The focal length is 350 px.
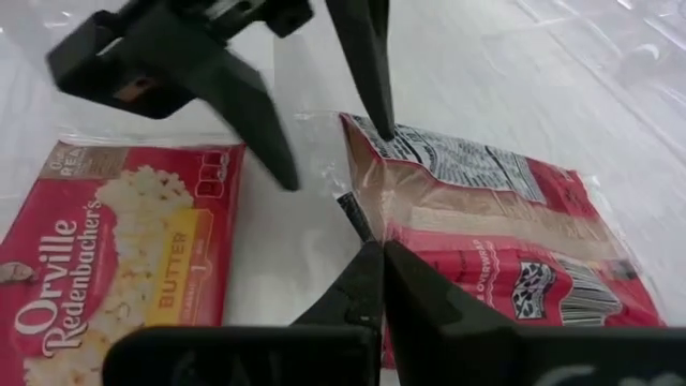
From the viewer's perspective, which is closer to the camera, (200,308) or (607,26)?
(200,308)

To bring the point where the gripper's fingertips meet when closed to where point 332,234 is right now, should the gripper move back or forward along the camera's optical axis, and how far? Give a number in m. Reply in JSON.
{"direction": "forward", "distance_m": 0.064}

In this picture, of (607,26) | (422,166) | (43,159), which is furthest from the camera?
(607,26)

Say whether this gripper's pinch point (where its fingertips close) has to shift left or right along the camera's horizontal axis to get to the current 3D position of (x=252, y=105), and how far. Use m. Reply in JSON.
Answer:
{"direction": "left", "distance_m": 0.045}

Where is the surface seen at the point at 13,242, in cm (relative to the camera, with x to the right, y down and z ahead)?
(-15.5, 2.2, 16.2)

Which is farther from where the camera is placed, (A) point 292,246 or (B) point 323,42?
(B) point 323,42

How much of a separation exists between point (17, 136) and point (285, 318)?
8.20 inches

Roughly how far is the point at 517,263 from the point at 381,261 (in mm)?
69

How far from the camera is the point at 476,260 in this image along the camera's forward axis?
12.4 cm

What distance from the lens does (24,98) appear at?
0.759 feet

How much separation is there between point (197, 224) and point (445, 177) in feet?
0.386

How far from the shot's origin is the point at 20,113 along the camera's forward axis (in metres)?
0.224

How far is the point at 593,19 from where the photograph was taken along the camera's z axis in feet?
0.998

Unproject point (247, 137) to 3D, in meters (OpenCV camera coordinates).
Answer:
(-0.036, -0.021, 0.128)

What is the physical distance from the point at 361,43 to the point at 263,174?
4.33 inches

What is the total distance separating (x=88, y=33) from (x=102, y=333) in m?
0.118

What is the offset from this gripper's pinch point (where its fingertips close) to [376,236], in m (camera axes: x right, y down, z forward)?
(0.001, -0.004, 0.009)

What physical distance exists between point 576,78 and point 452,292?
26.7 cm

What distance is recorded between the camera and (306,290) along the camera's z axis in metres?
0.157

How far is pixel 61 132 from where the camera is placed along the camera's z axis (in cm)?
21.6

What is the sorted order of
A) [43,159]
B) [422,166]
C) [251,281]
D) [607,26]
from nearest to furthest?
[422,166] → [251,281] → [43,159] → [607,26]

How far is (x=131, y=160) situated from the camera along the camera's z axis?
188 mm

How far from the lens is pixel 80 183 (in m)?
0.179

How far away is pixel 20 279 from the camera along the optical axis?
0.153 m

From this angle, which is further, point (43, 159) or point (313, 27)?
point (313, 27)

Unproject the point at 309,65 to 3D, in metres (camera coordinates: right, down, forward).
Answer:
(-0.026, -0.096, 0.257)

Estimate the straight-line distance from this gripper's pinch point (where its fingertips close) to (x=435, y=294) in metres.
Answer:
0.040
